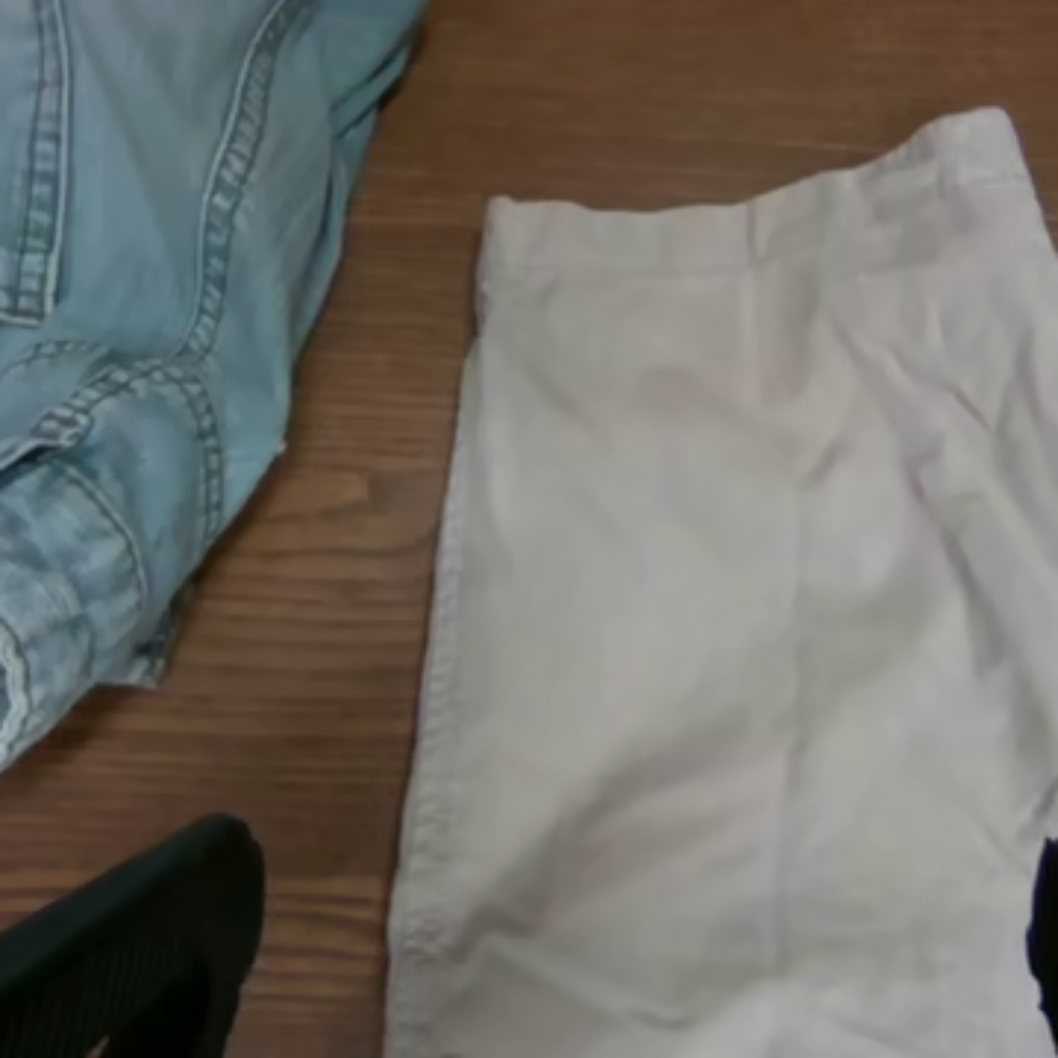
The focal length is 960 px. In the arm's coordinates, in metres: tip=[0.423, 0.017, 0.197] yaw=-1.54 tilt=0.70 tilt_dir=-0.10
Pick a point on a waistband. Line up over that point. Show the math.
Waistband: pixel (962, 151)
Where the gripper would land: (579, 795)
Offset right in the image ≈ 0.136 m
Offset up in the image ≈ 0.234 m
Image right, in the arm's axes = (cos(yaw), sin(yaw)) = (cos(-1.54), sin(-1.54)) = (0.031, -1.000)
Image up, in the arm's axes = (-sin(yaw), cos(yaw)) = (1.000, 0.031)
Move = offset right × image right + offset up × image up = 0.136 × (0.031, -1.000) + 0.234 × (1.000, 0.031) = (0.238, -0.129) m
Goal = tip + move = (0.423, 0.017) + (0.238, -0.129) = (0.661, -0.112) m
Distance to move = √(0.238² + (-0.129)²) = 0.271 m
Lined up already (within 0.02 m)? 0.271 ≥ 0.02, so no
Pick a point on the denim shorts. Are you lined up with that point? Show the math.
Denim shorts: pixel (36, 177)
Where the gripper would land: (579, 795)
Offset right in the image ≈ -0.162 m
Offset up in the image ≈ 0.170 m
Image right, in the arm's axes = (cos(yaw), sin(yaw)) = (cos(-1.54), sin(-1.54)) = (0.031, -1.000)
Image up, in the arm's axes = (-sin(yaw), cos(yaw)) = (1.000, 0.031)
Move = offset right × image right + offset up × image up = -0.162 × (0.031, -1.000) + 0.170 × (1.000, 0.031) = (0.165, 0.167) m
Goal = tip + move = (0.423, 0.017) + (0.165, 0.167) = (0.588, 0.184) m
Distance to move = √(0.165² + 0.167²) = 0.235 m
Lined up (within 0.02 m)? 0.235 ≥ 0.02, so no
